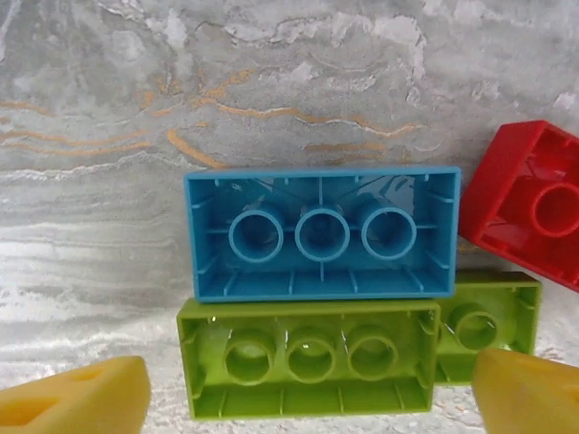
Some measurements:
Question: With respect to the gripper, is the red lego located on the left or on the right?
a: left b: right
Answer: b

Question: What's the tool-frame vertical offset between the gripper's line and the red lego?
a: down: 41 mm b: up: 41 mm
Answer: b

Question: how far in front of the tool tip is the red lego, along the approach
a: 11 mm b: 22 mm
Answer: a

